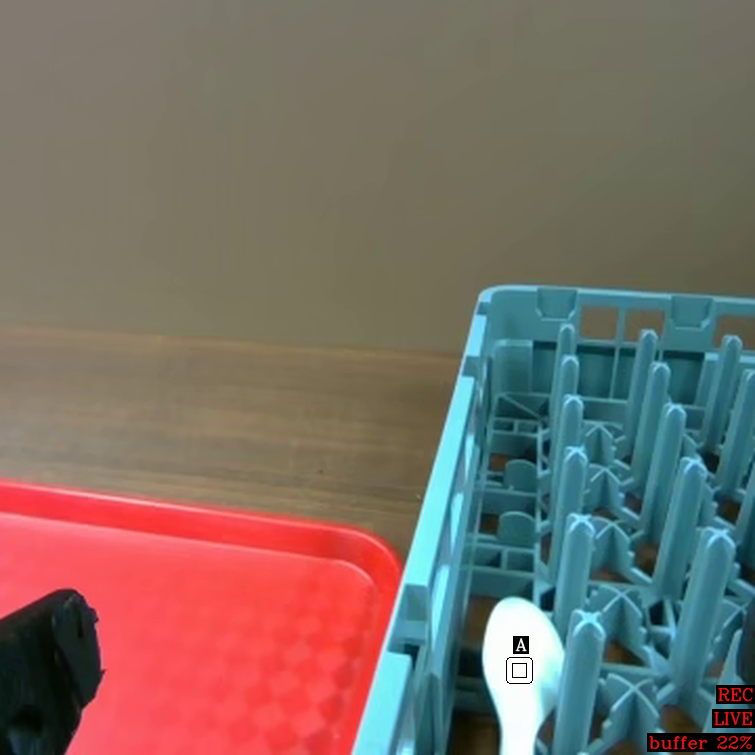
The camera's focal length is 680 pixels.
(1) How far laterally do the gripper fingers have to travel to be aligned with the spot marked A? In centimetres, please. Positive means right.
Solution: +3.7
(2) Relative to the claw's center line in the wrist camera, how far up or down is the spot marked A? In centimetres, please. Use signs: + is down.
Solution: +13.2
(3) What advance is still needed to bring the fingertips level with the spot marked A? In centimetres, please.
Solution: 11.2
